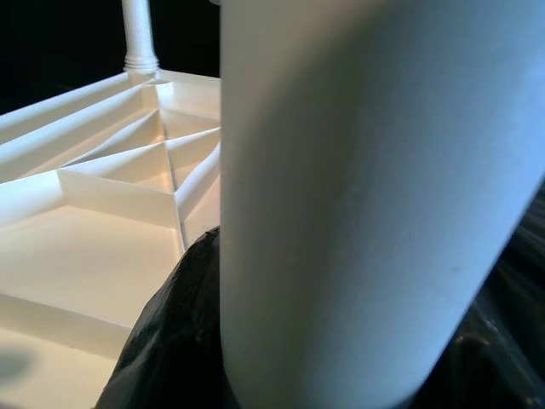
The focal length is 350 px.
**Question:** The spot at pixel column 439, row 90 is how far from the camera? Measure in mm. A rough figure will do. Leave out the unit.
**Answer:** 43

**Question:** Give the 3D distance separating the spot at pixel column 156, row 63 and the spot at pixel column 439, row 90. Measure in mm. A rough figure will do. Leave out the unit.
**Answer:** 547

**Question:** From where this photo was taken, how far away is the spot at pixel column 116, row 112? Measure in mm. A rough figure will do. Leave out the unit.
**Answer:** 424

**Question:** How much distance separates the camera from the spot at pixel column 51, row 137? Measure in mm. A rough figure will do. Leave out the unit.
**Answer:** 338

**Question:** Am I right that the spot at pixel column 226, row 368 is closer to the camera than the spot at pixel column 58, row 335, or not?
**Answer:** Yes

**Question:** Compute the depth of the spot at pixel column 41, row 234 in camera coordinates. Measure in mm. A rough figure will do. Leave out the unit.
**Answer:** 236

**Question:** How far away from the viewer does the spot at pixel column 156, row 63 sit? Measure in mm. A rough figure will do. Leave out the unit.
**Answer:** 516

